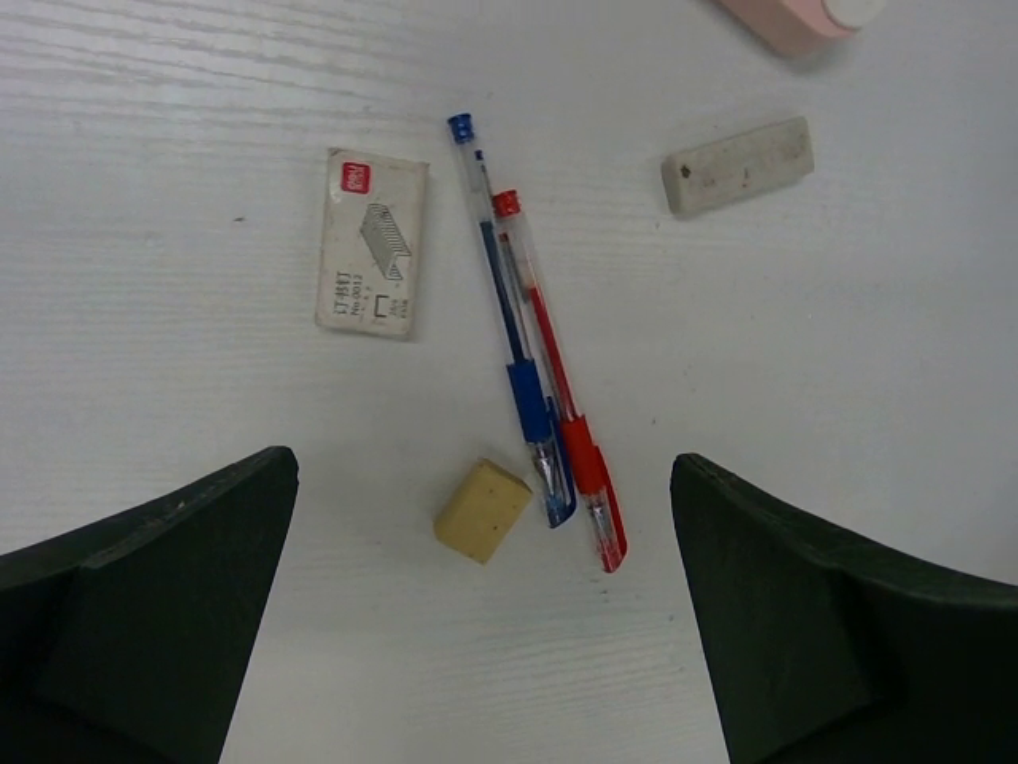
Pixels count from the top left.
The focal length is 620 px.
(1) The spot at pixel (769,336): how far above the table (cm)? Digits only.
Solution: 0.0
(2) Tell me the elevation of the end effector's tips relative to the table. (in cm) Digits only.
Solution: 7.3
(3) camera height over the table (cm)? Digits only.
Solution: 21.3
